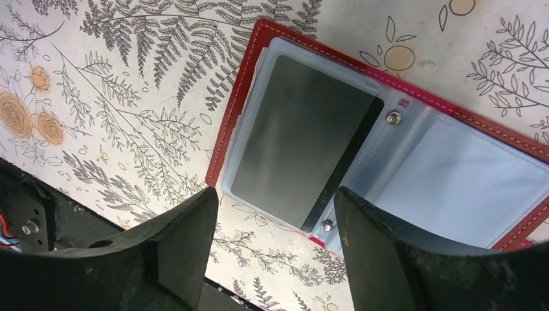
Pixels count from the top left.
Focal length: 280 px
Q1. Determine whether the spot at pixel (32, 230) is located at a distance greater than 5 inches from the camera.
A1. Yes.

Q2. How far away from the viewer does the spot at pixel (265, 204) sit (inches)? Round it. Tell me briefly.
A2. 6 inches, roughly.

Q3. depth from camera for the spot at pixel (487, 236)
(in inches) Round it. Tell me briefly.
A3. Looks like 5 inches.

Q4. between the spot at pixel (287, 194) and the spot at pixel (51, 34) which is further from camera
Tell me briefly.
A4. The spot at pixel (51, 34) is deeper.

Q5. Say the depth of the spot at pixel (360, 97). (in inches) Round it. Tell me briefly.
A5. The spot at pixel (360, 97) sits about 5 inches away.

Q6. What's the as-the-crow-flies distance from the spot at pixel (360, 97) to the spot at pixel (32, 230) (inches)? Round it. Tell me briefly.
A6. I get 13 inches.

